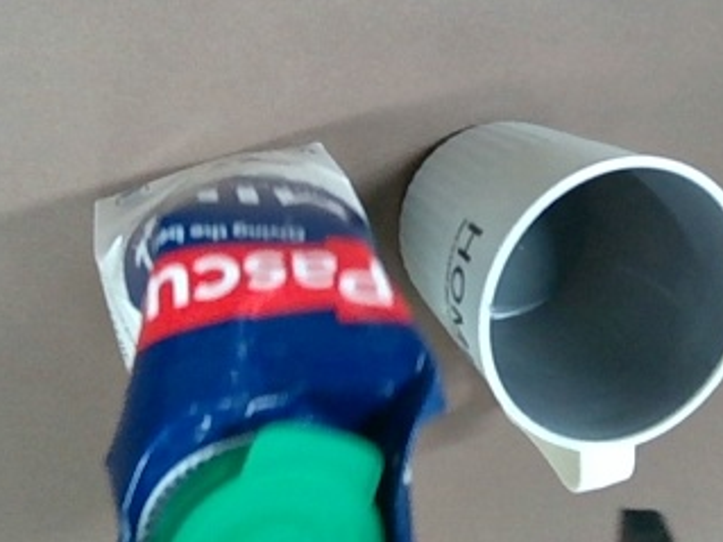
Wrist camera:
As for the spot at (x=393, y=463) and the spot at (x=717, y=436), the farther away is the spot at (x=717, y=436).
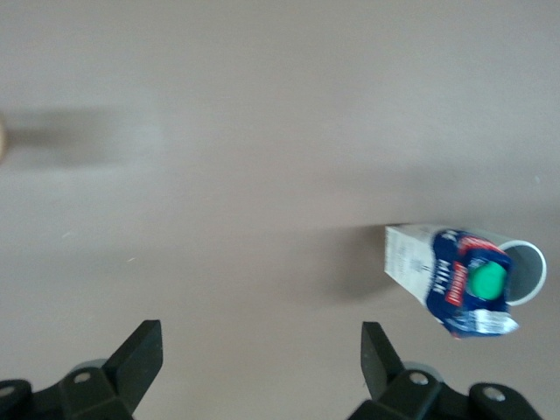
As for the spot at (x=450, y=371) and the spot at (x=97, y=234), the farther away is the spot at (x=450, y=371).
